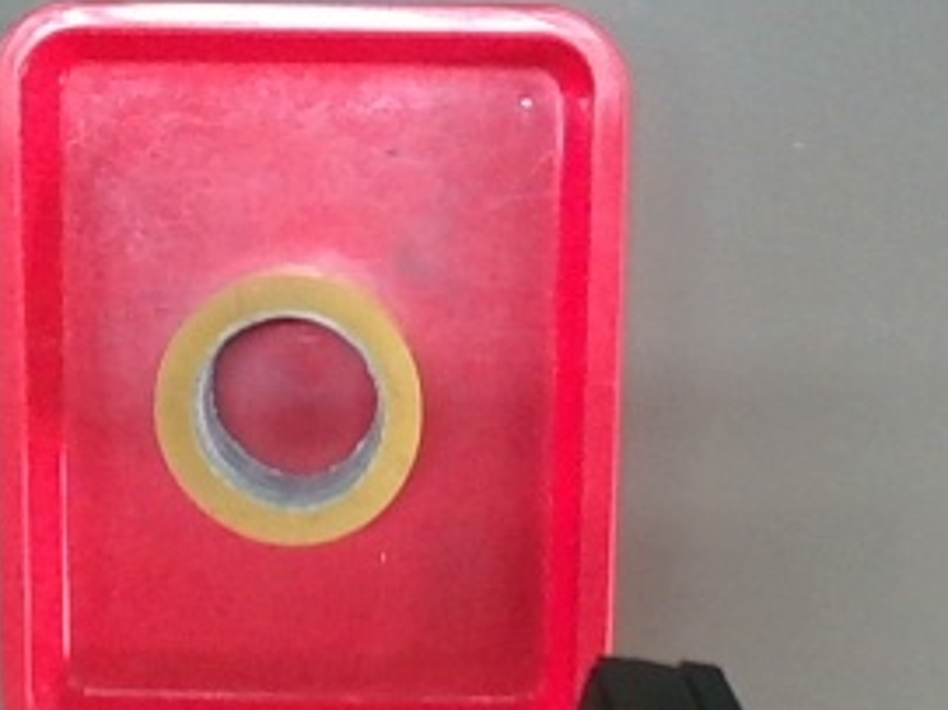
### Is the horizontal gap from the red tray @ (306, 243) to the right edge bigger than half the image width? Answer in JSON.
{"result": "yes"}

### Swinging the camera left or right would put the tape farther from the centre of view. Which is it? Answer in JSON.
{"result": "right"}

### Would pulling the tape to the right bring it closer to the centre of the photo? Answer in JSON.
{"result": "yes"}

